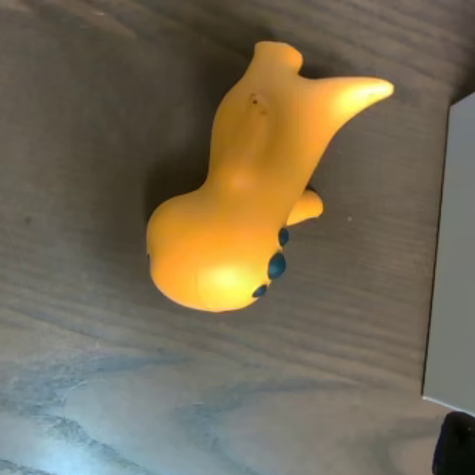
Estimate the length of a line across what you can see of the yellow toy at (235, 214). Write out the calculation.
Real size ≈ 12.8 cm
Endpoints: (181, 304), (318, 80)
Apparent size = √((318 - 181)² + (304 - 80)²) = 263 px
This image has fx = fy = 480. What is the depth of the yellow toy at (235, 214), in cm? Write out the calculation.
Depth = focal length × real size / apparent size = 480 × 12.8 / 263 = 23.4 cm
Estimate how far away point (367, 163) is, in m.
0.298
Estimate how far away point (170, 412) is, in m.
0.274
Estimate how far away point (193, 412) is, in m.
0.276
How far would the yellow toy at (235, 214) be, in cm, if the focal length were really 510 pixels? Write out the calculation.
Depth = focal length × real size / apparent size = 510 × 12.8 / 263 = 24.8 cm
